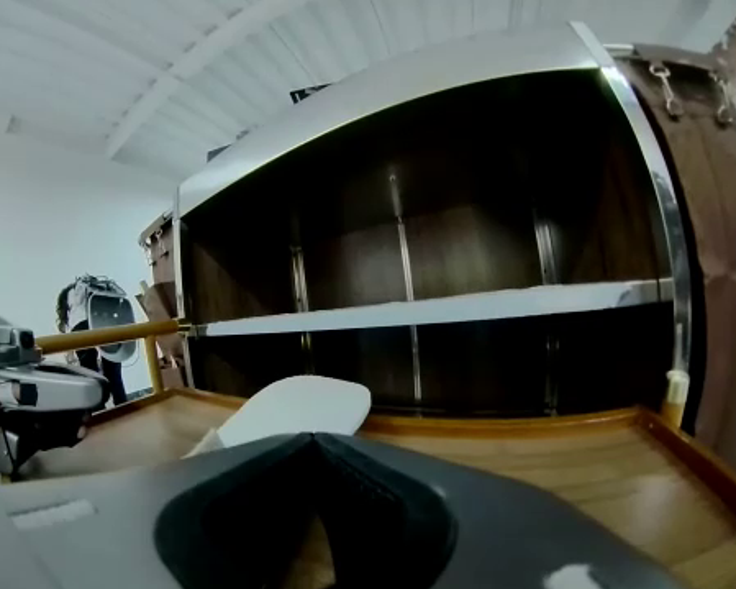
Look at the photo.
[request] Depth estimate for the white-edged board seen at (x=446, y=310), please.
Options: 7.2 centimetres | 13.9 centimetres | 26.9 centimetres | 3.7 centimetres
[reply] 26.9 centimetres
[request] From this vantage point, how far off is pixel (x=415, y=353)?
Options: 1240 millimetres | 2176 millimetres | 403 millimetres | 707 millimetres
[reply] 707 millimetres
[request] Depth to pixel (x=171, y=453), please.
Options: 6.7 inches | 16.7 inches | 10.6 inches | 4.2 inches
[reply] 6.7 inches
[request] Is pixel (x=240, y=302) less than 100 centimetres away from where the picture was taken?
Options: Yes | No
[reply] Yes
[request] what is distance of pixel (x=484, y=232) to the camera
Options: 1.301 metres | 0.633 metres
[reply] 0.633 metres
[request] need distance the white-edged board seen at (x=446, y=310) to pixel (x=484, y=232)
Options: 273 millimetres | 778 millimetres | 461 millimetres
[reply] 461 millimetres
